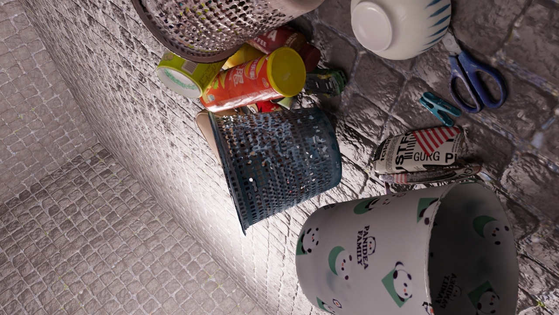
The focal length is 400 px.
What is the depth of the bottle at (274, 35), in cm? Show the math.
Edges: (227, 60), (319, 60)
Actual span parallel to the image plane ≈ 15.1 cm
Span in pixels = 319 - 227 = 92 px
Distance from the camera = focal length · actual span / span in pixels = 400 · 15.1 / 92 = 65.7 cm
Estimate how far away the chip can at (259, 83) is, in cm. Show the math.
Edges: (202, 104), (304, 63)
Actual span parallel to the image plane ≈ 18.0 cm
Span in pixels = √((304 - 202)² + (104 - 63)²) = 110 px
Distance from the camera = focal length · actual span / span in pixels = 400 · 18.0 / 110 = 65.5 cm
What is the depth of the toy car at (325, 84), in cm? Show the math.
Edges: (305, 82), (346, 82)
Actual span parallel to the image plane ≈ 6.7 cm
Span in pixels = 346 - 305 = 41 px
Distance from the camera = focal length · actual span / span in pixels = 400 · 6.7 / 41 = 65.4 cm
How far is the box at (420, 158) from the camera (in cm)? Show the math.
Edges: (378, 177), (479, 164)
Actual span parallel to the image plane ≈ 14.9 cm
Span in pixels = √((479 - 378)² + (177 - 164)²) = 102 px
Distance from the camera = focal length · actual span / span in pixels = 400 · 14.9 / 102 = 58.4 cm
